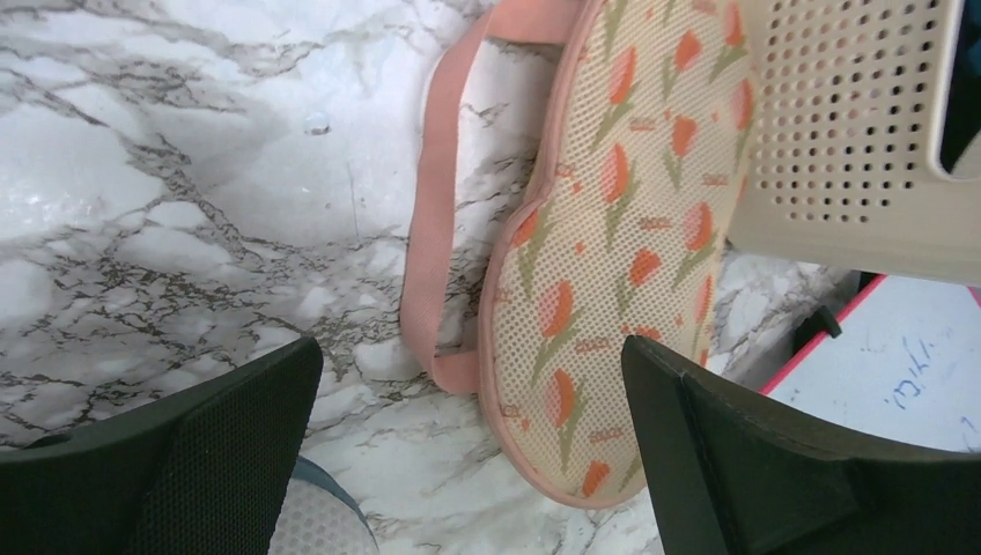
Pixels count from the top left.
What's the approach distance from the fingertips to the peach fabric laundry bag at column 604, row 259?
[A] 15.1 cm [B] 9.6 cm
[B]
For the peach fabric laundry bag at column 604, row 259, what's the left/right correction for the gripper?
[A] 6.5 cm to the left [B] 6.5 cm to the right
[B]
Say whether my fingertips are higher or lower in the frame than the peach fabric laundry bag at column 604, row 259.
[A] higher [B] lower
[B]
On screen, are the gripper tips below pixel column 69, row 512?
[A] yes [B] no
[B]
